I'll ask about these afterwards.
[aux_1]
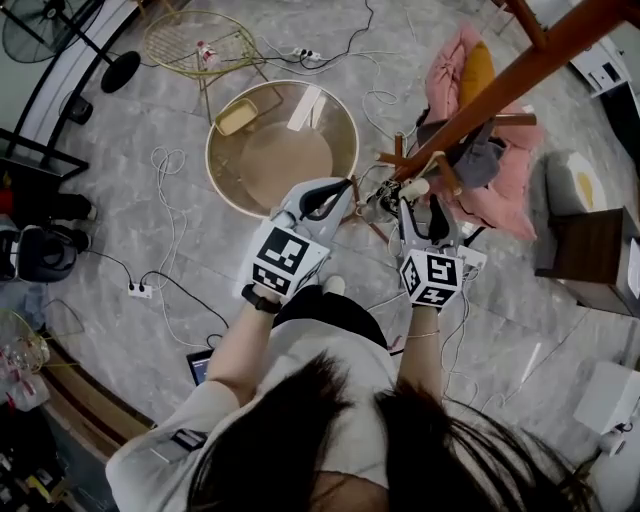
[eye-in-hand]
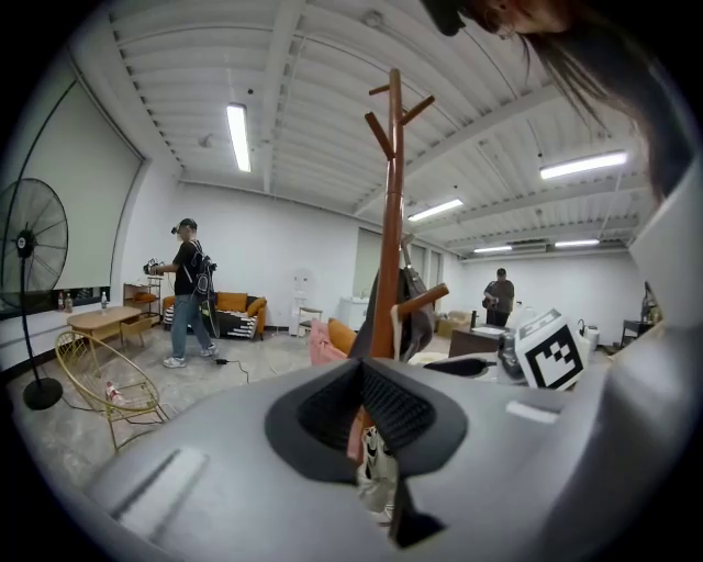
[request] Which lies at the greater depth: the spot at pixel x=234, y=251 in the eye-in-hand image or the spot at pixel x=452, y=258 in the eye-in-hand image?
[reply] The spot at pixel x=452, y=258 in the eye-in-hand image
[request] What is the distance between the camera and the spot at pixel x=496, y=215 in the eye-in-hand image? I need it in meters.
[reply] 2.79 m
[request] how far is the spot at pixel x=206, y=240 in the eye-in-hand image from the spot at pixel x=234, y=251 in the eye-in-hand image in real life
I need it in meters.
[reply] 0.59 m
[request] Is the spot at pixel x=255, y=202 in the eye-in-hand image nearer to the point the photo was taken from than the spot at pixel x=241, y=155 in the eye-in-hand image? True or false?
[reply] False
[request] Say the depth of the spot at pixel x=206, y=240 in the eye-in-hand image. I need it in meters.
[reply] 2.45 m
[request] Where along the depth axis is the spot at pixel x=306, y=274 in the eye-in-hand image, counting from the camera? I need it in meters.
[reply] 3.16 m
